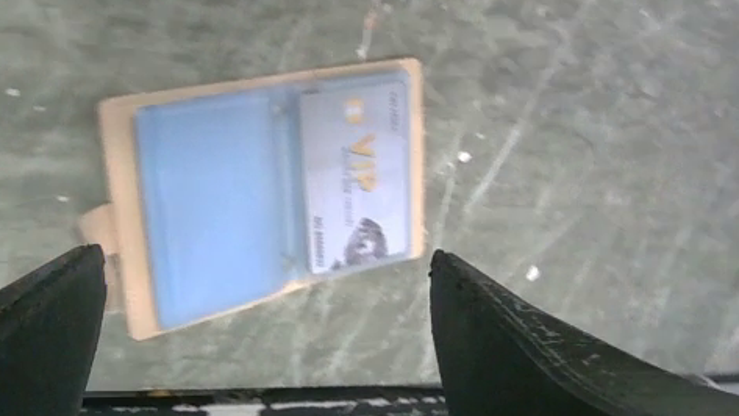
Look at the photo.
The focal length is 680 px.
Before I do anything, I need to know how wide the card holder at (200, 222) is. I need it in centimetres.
9.8 centimetres
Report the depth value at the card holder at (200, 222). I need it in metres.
0.279 metres
